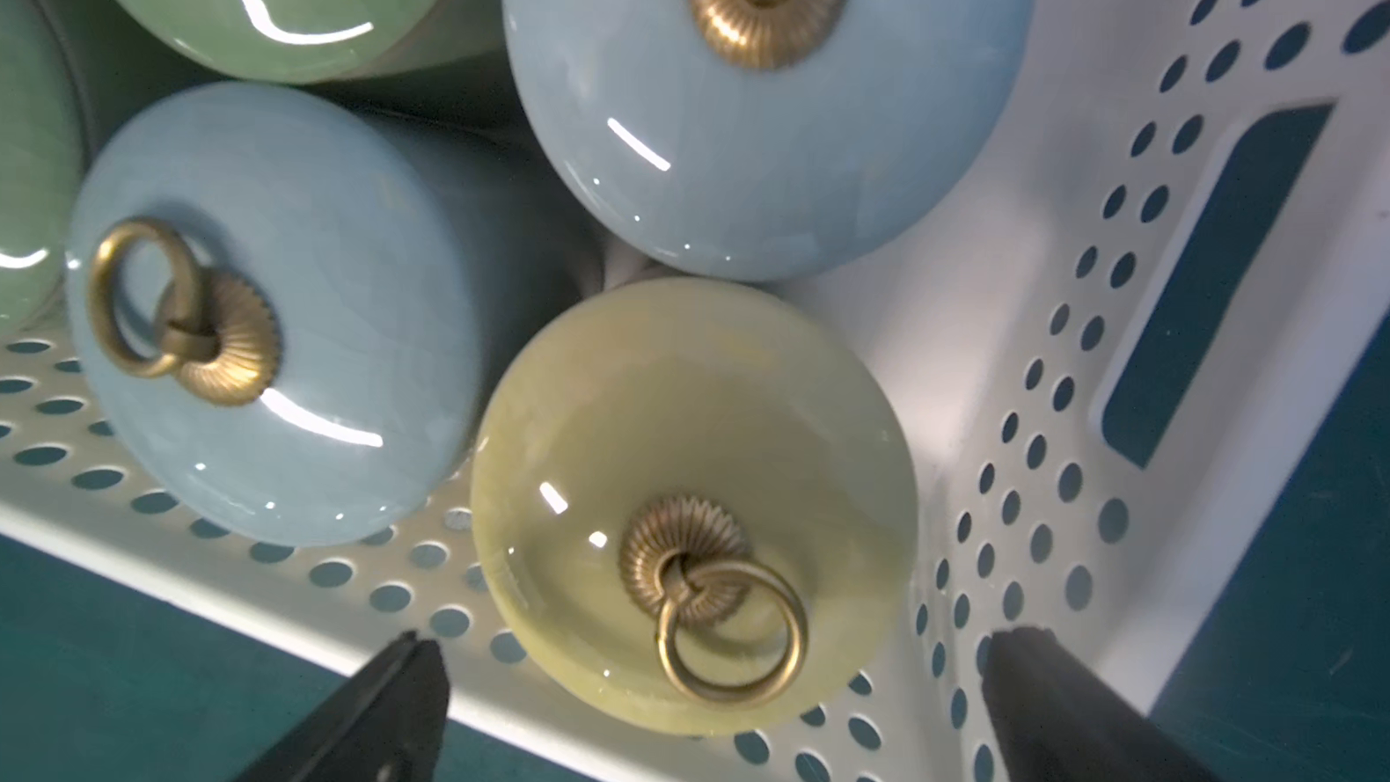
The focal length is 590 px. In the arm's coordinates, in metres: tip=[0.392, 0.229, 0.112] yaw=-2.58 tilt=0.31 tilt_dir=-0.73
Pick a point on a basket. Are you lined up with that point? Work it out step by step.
Basket: pixel (1185, 519)
Spot straight below the gripper: (707, 686)
Gap right in the image ≈ 0.089 m
Gap up in the image ≈ 0.017 m
Image right, in the arm's axes = (cos(yaw), sin(yaw)) = (cos(-2.58), sin(-2.58)) = (-0.846, -0.533)
Image up, in the arm's axes = (-sin(yaw), cos(yaw)) = (0.533, -0.846)
Move = gap right × image right + gap up × image up = 0.089 × (-0.846, -0.533) + 0.017 × (0.533, -0.846) = (-0.066, -0.062) m
Target = tip + move = (0.392, 0.229) + (-0.066, -0.062) = (0.326, 0.167) m
Length of the move = √((-0.066)² + (-0.062)²) = 0.091 m
Lined up (within 0.02 m)? 0.091 ≥ 0.02, so no
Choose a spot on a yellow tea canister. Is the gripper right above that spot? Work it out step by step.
Yellow tea canister: pixel (683, 427)
Spot straight below the gripper: (707, 686)
Gap right in the image ≈ -0.004 m
Gap up in the image ≈ 0.038 m
Image right, in the arm's axes = (cos(yaw), sin(yaw)) = (cos(-2.58), sin(-2.58)) = (-0.846, -0.533)
Image up, in the arm's axes = (-sin(yaw), cos(yaw)) = (0.533, -0.846)
Move = gap right × image right + gap up × image up = -0.004 × (-0.846, -0.533) + 0.038 × (0.533, -0.846) = (0.024, -0.030) m
Target = tip + move = (0.392, 0.229) + (0.024, -0.030) = (0.416, 0.199) m
Length of the move = √(0.024² + (-0.030)²) = 0.038 m
Lined up (within 0.02 m)? 0.038 ≥ 0.02, so no
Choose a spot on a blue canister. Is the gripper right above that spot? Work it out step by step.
Blue canister: pixel (264, 317)
Spot straight below the gripper: (707, 686)
Gap right in the image ≈ -0.071 m
Gap up in the image ≈ 0.054 m
Image right, in the arm's axes = (cos(yaw), sin(yaw)) = (cos(-2.58), sin(-2.58)) = (-0.846, -0.533)
Image up, in the arm's axes = (-sin(yaw), cos(yaw)) = (0.533, -0.846)
Move = gap right × image right + gap up × image up = -0.071 × (-0.846, -0.533) + 0.054 × (0.533, -0.846) = (0.089, -0.008) m
Target = tip + move = (0.392, 0.229) + (0.089, -0.008) = (0.481, 0.221) m
Length of the move = √(0.089² + (-0.008)²) = 0.089 m
Lined up (within 0.02 m)? 0.089 ≥ 0.02, so no
